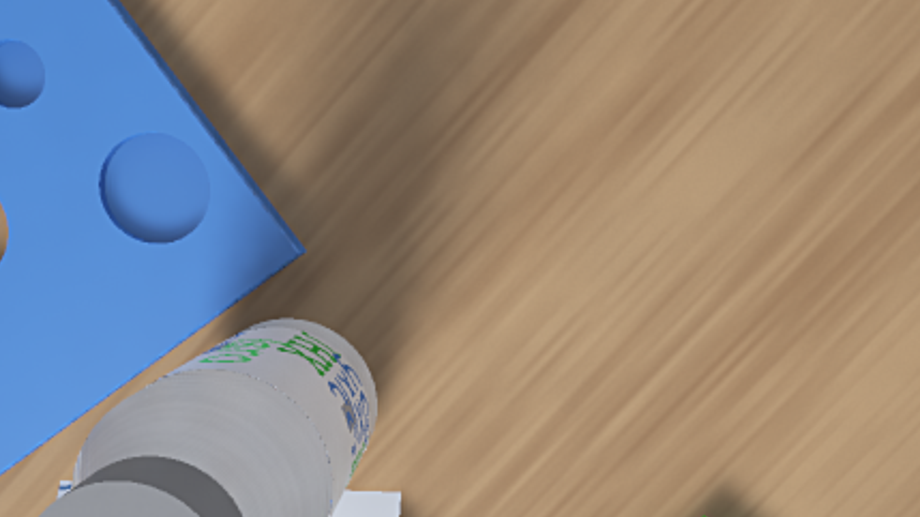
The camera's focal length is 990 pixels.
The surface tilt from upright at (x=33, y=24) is 90°.
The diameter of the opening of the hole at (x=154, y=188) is 2.7cm.
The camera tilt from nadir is 5°.
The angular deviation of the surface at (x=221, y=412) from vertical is 22°.
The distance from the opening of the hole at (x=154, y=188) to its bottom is 0.3cm.
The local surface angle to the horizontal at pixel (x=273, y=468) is 67°.
